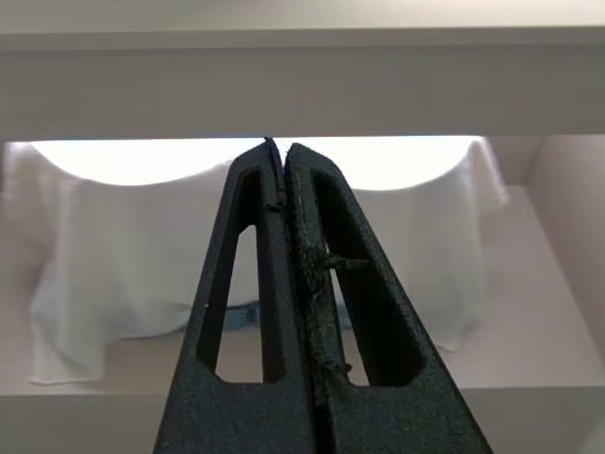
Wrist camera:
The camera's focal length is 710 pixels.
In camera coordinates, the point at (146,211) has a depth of 744 millimetres.
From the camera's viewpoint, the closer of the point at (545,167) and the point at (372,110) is the point at (372,110).
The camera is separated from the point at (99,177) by 724 millimetres.
